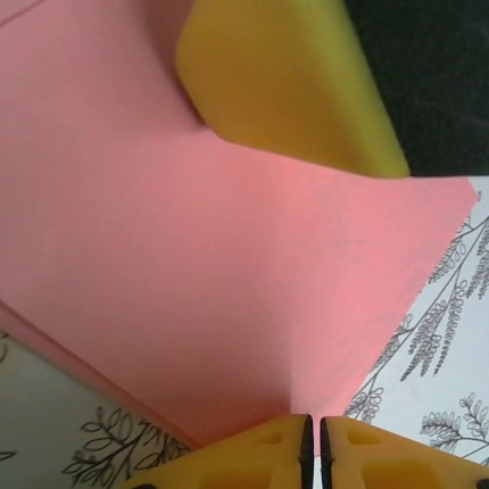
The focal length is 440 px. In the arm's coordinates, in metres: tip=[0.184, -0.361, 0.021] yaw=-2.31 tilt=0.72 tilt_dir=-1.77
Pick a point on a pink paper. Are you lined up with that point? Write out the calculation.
Pink paper: pixel (225, 284)
Where the gripper would land, going straight down: (297, 423)
Gap right in the image ≈ -0.017 m
Gap up in the image ≈ 0.033 m
Image right, in the arm's axes = (cos(yaw), sin(yaw)) = (cos(-2.31), sin(-2.31)) = (-0.674, -0.739)
Image up, in the arm's axes = (-sin(yaw), cos(yaw)) = (0.739, -0.674)
Move = gap right × image right + gap up × image up = -0.017 × (-0.674, -0.739) + 0.033 × (0.739, -0.674) = (0.036, -0.010) m
Goal = tip + move = (0.184, -0.361) + (0.036, -0.010) = (0.220, -0.371) m
Length of the move = √(0.036² + (-0.010)²) = 0.037 m
Lined up (within 0.02 m)? 0.037 ≥ 0.02, so no
